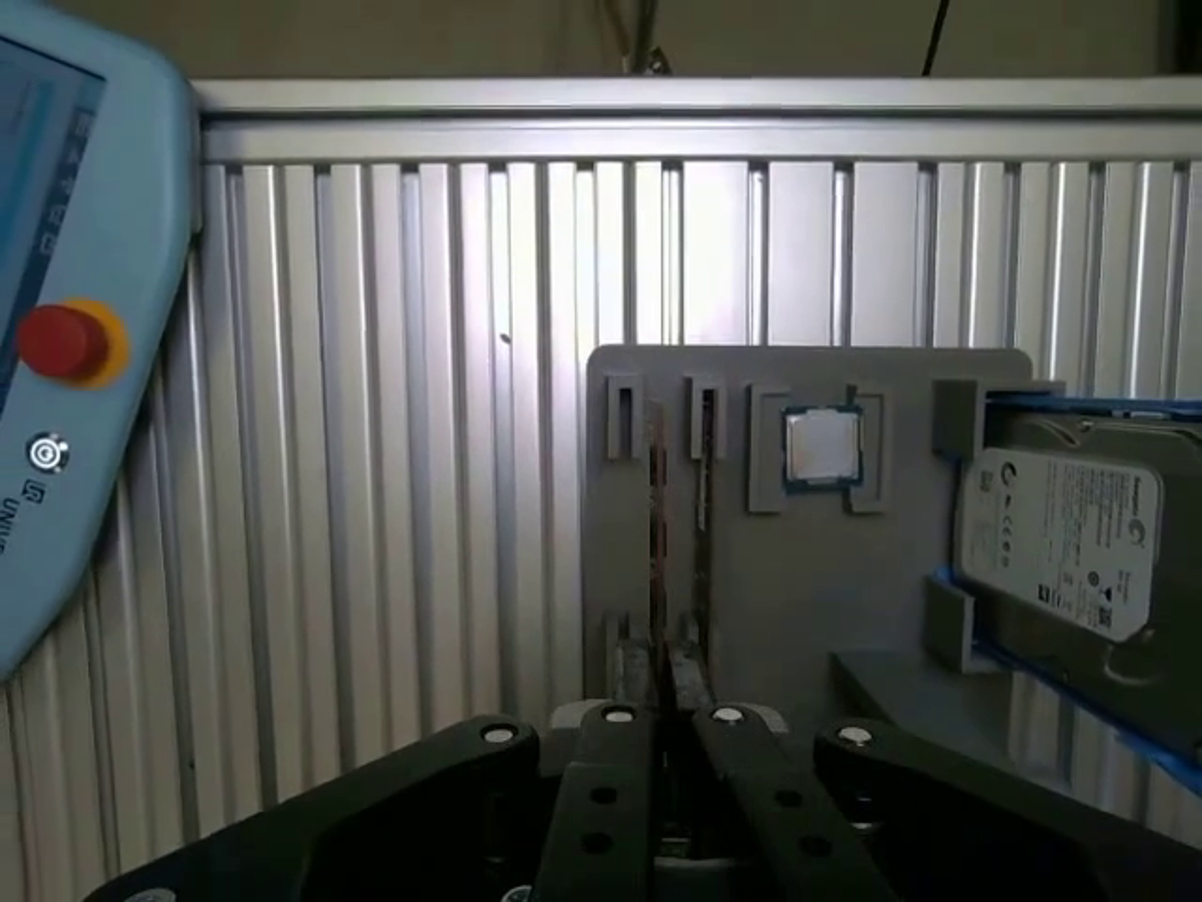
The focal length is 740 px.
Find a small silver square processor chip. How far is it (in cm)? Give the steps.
Location: (823, 446)
Endpoints: (821, 408), (821, 485)
Size in the image = 485 - 408 = 77 px
Physical size ≈ 3.5 cm
Distance = focal length · physical size / size in the image = 740 · 3.5 / 77 = 33.6 cm
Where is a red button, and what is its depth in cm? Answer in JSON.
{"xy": [66, 339], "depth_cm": 28.8}
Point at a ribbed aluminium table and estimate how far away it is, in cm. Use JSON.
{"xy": [378, 378], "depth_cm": 34.2}
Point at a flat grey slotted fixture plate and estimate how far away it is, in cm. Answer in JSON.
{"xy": [808, 619], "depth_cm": 34.7}
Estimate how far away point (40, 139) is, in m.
0.298
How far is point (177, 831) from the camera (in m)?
0.363
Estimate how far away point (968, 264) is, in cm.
34.0
